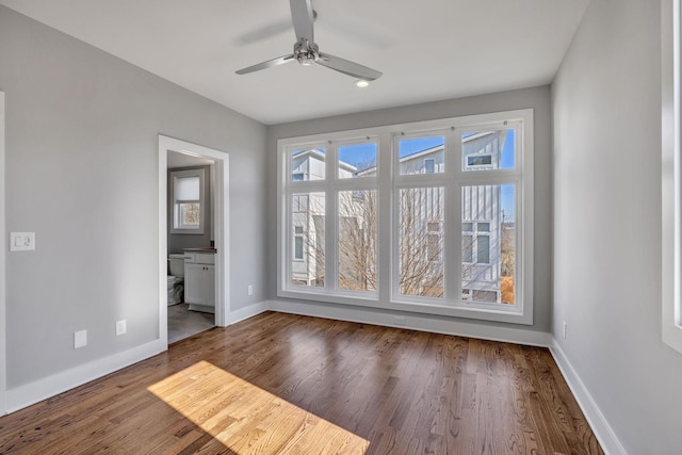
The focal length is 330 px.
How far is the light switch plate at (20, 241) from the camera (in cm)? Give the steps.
Opposite edges: (9, 241), (35, 241)
True size ~ 17.5 cm
Apparent size = 35 - 9 = 26 px
Distance from the camera = focal length * true size / apparent size = 330 * 17.5 / 26 = 222.1 cm
